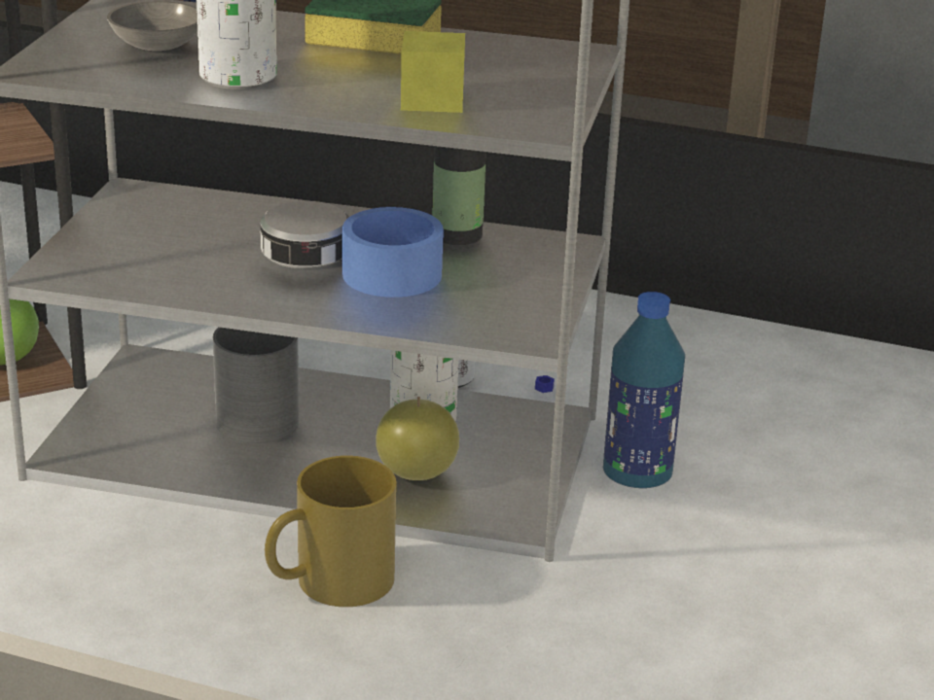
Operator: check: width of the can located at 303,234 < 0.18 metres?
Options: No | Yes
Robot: Yes
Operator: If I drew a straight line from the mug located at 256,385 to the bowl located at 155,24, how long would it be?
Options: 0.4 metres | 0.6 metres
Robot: 0.4 metres
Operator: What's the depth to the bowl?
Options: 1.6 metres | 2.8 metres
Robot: 1.6 metres
